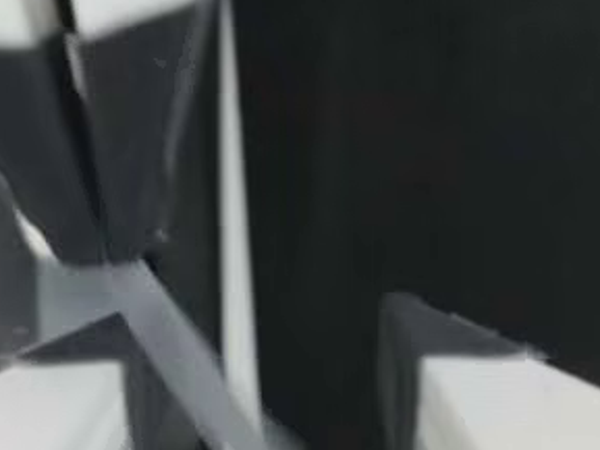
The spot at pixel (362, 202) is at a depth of 0.338 m.
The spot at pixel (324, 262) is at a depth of 0.340 m.
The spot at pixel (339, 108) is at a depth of 0.336 m.
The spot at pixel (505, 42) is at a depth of 0.333 m.
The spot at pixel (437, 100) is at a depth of 0.335 m.
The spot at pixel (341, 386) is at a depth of 0.342 m.
